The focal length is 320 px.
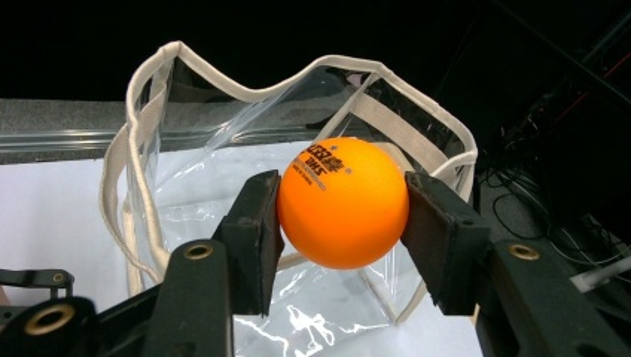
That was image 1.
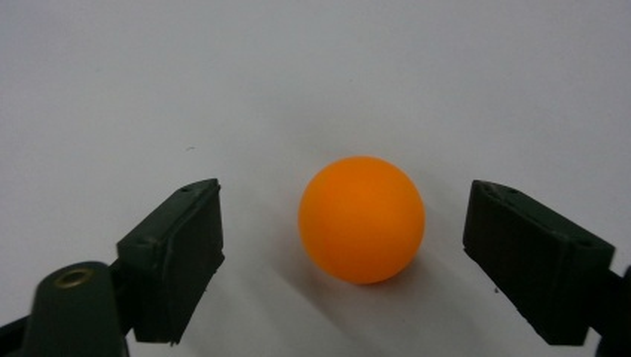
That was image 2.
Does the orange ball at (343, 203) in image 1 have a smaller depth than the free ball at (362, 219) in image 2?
yes
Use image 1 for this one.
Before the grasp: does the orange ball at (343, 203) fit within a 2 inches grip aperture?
yes
